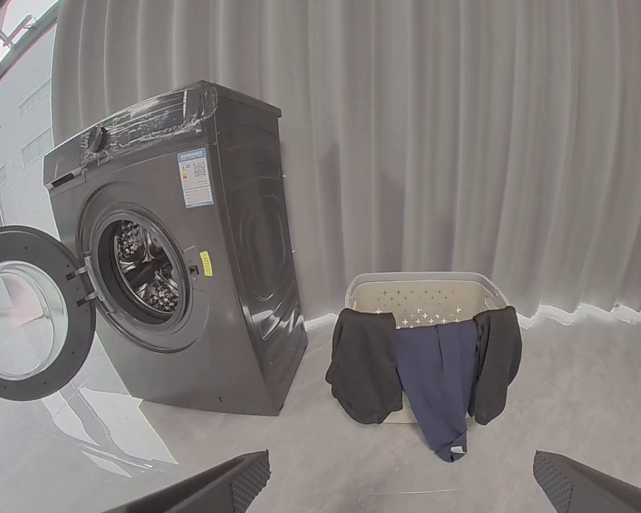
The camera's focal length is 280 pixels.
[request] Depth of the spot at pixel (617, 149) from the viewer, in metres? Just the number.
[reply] 0.733
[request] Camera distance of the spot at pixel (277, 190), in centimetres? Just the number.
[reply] 88.8
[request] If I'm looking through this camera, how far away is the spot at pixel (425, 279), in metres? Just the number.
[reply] 0.774
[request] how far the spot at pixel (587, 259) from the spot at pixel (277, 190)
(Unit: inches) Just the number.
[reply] 49.4
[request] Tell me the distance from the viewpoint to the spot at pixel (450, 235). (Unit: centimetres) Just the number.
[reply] 100.3
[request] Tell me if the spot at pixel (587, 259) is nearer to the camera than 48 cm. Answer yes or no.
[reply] no
